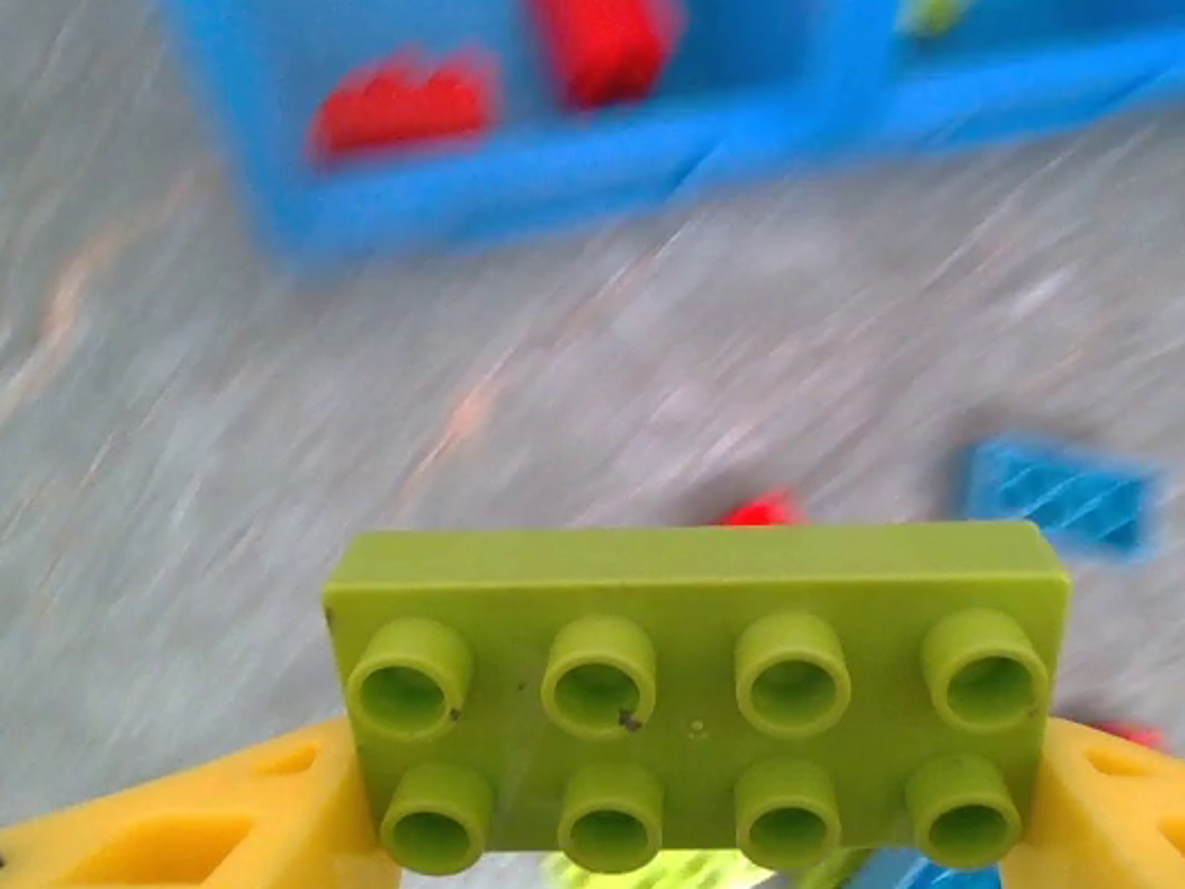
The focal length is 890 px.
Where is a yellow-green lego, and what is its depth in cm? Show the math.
Location: (791, 694)
Edge pixels: (348, 706), (1048, 693)
Size in the image = √((1048 - 348)² + (706 - 693)²) = 700 px
Physical size ≈ 6.0 cm
Depth = focal length · physical size / size in the image = 890 · 6.0 / 700 = 7.6 cm
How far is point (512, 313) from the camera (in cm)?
27.3
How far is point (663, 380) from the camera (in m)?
0.28
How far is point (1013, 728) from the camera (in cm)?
7.9
